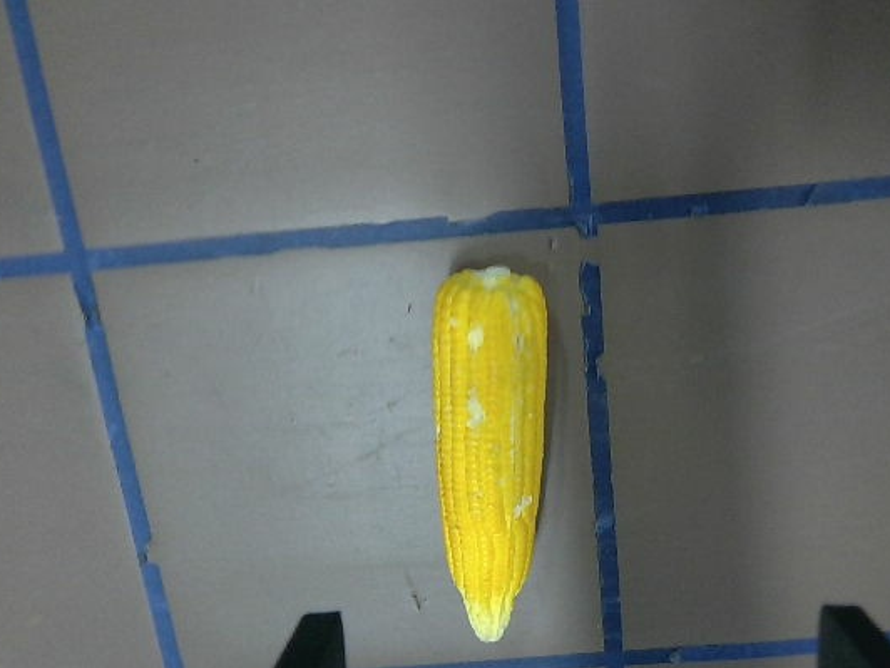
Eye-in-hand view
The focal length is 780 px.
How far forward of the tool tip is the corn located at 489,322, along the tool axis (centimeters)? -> 16.4 cm
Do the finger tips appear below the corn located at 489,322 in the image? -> yes
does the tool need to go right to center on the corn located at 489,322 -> no
